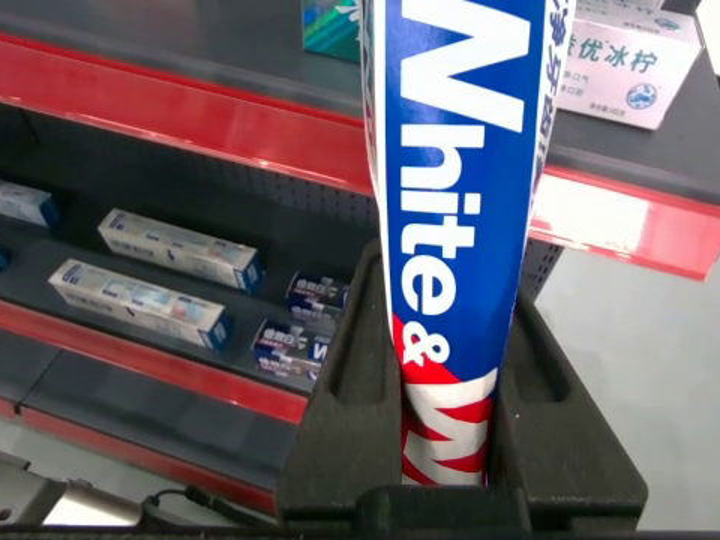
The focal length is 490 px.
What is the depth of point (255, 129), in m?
0.286
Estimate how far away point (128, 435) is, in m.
1.003
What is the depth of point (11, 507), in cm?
30.0
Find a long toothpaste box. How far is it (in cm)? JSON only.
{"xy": [288, 347], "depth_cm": 68.5}
